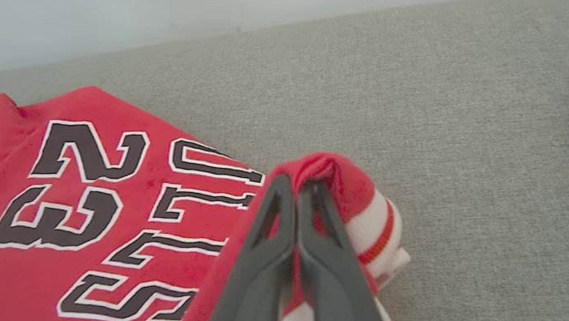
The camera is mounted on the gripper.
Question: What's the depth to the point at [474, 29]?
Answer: Estimated at 12.6 inches.

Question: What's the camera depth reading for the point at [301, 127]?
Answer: About 11.1 inches.

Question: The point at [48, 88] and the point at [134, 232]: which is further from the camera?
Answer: Farther: the point at [48, 88]

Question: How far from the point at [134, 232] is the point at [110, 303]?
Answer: It comes to 1.7 inches.

